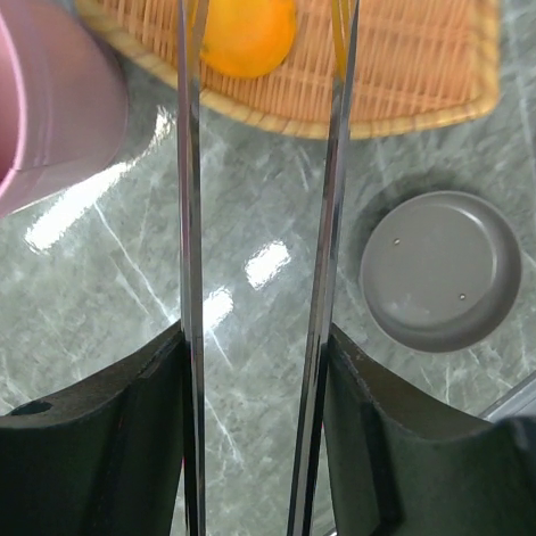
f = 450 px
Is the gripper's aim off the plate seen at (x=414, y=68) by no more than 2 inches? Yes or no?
No
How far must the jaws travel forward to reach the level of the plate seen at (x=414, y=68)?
18.3 centimetres
